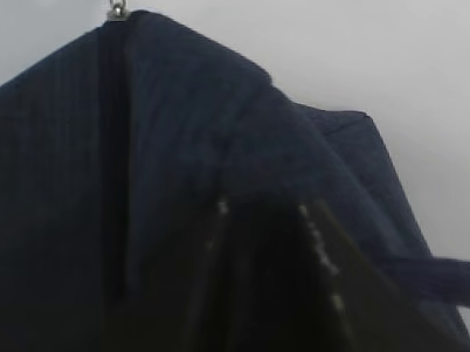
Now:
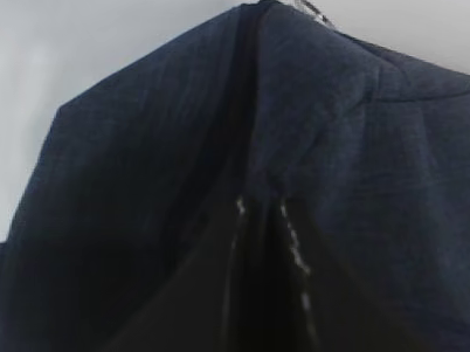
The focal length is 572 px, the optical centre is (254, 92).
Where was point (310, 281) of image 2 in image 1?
on the gripper
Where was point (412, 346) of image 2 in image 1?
on the gripper
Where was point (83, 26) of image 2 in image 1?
out of view
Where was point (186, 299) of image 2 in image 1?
on the gripper
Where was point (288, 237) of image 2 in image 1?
on the gripper
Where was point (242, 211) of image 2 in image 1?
on the gripper
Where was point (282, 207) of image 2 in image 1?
on the gripper
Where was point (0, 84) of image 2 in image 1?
out of view
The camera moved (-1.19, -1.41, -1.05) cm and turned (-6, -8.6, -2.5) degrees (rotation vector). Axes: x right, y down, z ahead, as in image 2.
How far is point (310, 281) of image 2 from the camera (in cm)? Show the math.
Match in image 1: it moves with the camera, so can't triangulate
Depth: about 8.5 cm
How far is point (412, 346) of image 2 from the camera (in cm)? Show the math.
Match in image 1: it moves with the camera, so can't triangulate
Depth: about 7.0 cm
